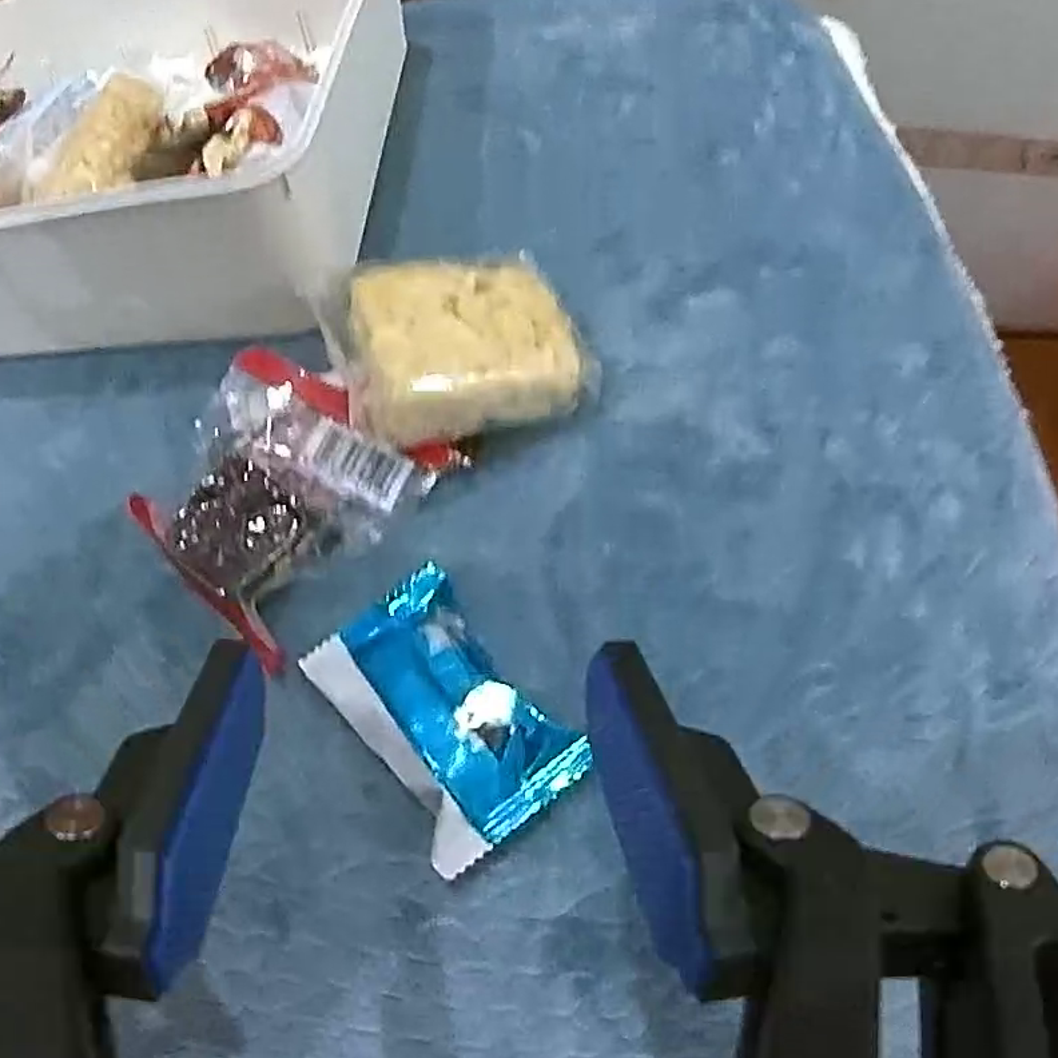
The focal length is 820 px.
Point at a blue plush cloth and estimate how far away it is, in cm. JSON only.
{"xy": [689, 330], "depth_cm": 27.7}
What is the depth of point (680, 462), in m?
0.248
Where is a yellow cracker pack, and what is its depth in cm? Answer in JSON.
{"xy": [469, 343], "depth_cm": 24.5}
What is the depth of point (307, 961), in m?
0.184
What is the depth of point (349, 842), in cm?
20.1
